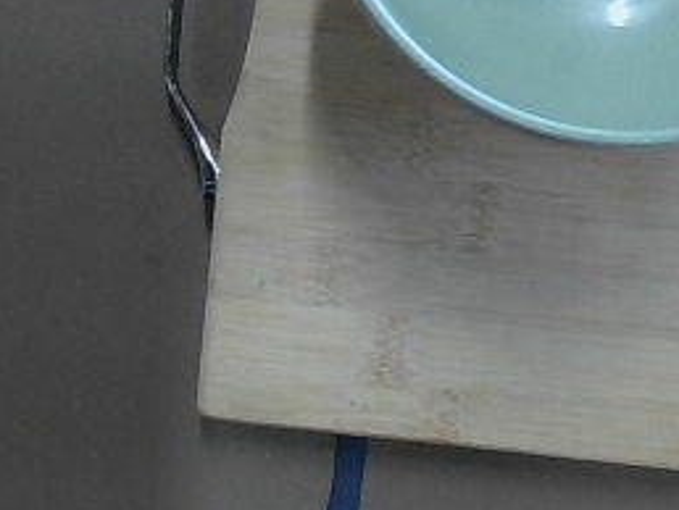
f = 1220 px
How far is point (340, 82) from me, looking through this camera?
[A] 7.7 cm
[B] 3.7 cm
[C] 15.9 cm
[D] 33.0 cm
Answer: [D] 33.0 cm
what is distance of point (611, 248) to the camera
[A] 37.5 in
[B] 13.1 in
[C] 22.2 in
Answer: [B] 13.1 in
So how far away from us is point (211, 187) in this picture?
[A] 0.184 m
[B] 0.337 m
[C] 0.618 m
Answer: [B] 0.337 m
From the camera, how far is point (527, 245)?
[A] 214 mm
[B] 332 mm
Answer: [B] 332 mm
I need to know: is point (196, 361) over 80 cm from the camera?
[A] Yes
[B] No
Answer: [B] No
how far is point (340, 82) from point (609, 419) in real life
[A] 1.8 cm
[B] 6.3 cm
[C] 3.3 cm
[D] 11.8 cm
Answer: [D] 11.8 cm
